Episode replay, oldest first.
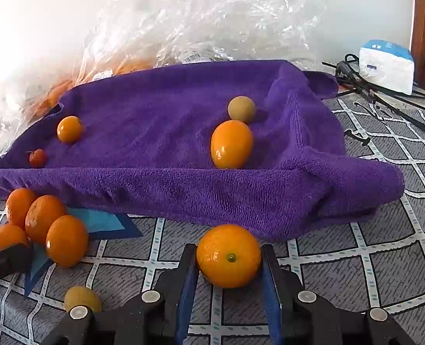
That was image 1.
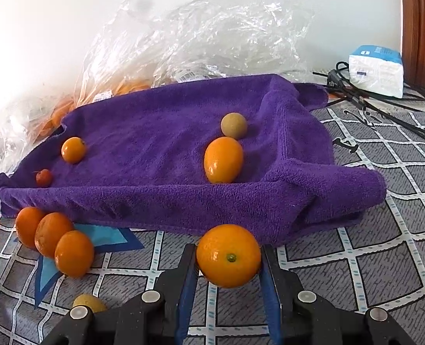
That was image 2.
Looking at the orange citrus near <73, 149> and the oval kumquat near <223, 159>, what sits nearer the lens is the oval kumquat.
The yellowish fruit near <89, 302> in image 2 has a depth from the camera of 0.117 metres.
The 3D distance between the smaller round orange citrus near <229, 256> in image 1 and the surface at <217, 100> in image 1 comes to 0.209 metres.
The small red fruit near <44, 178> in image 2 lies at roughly 0.245 metres from the camera.
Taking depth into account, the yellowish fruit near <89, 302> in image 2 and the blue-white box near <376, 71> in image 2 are 0.419 metres apart.
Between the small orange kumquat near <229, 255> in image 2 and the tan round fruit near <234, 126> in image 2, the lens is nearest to the small orange kumquat.
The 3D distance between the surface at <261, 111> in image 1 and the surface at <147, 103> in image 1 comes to 0.148 metres.
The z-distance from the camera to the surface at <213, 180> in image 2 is 0.181 metres.
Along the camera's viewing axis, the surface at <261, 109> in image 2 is 0.255 metres out.
